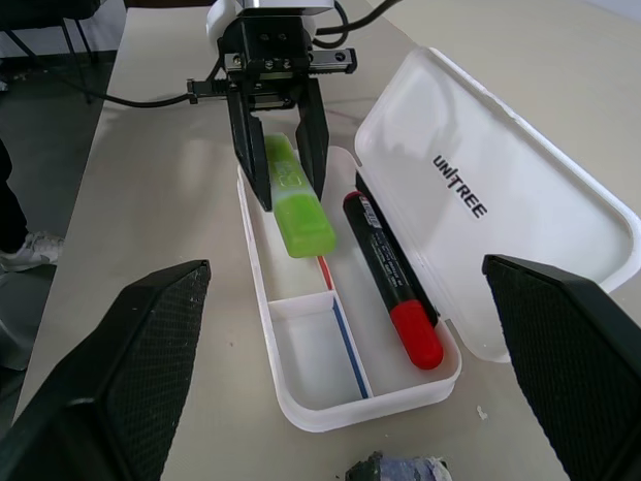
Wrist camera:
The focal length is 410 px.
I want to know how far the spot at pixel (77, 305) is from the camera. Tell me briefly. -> Around 22.4 cm.
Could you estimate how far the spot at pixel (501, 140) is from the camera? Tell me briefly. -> Approximately 19.7 cm.
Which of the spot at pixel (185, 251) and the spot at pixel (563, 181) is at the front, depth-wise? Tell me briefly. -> the spot at pixel (563, 181)
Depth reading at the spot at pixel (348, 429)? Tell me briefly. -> Close to 17.5 cm.
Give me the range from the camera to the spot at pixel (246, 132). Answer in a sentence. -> That's 22.5 cm.
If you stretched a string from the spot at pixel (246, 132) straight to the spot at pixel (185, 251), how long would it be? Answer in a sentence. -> It's about 8.3 cm.
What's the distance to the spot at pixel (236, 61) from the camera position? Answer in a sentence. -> Its depth is about 22.0 cm.
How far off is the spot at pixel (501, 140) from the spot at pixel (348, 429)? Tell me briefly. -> Roughly 15.2 cm.
